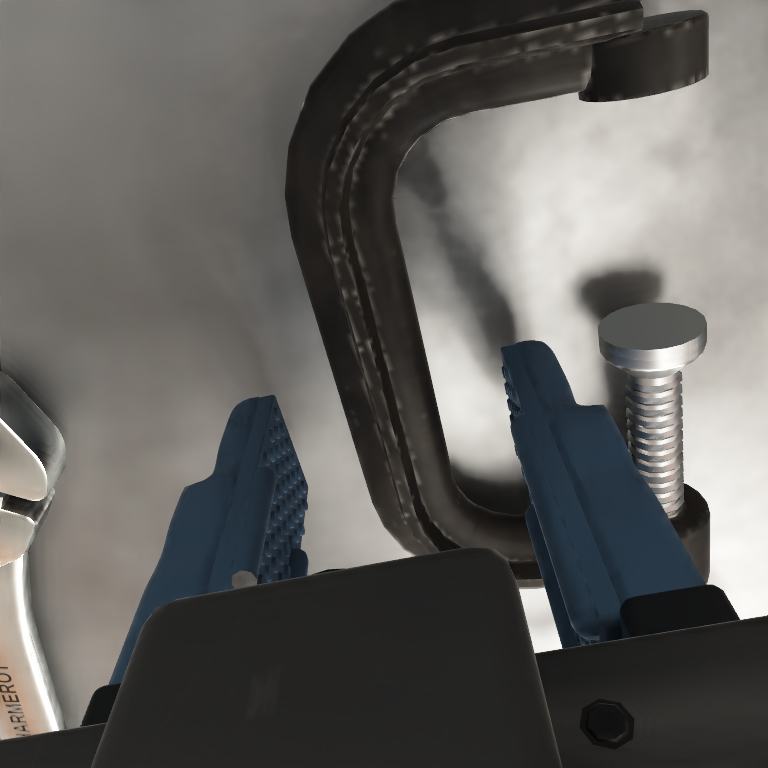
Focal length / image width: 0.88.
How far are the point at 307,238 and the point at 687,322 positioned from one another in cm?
8.2

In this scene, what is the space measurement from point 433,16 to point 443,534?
4.58 inches

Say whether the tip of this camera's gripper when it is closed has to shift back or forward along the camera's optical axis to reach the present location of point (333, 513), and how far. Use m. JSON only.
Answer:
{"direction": "forward", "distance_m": 0.033}

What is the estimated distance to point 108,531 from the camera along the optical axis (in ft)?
0.631

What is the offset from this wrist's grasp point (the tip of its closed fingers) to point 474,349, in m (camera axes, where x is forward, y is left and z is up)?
(0.008, -0.019, 0.017)

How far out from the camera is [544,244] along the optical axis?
0.153 meters

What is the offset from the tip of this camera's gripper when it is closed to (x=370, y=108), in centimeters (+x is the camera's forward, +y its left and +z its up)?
(-4.0, 0.6, 5.6)

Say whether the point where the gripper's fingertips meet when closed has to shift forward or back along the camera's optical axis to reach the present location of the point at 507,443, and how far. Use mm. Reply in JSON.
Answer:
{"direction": "forward", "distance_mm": 22}

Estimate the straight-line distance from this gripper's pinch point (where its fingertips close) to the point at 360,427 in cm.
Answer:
0.9

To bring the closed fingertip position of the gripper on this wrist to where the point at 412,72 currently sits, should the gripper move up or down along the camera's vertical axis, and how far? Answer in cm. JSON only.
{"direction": "up", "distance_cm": 6.1}

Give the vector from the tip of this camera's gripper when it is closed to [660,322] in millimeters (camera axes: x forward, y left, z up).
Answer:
(-11, -56, 22)

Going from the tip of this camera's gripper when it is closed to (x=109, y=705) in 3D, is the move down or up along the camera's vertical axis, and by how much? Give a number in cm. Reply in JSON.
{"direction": "down", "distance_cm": 3.3}

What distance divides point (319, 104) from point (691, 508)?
128mm

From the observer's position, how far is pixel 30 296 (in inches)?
6.17

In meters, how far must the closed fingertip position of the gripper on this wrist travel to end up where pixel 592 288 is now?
0.054

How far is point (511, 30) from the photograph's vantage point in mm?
112

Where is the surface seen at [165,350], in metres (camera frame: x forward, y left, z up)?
(0.164, 0.053, 0.008)

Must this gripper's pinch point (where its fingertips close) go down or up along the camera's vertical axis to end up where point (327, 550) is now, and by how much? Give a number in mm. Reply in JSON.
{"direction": "down", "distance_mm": 40}

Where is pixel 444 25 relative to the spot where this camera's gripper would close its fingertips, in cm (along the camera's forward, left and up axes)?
(-4.2, -0.7, 6.9)

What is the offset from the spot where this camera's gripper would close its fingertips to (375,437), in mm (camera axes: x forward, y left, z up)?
(1, 5, -4)
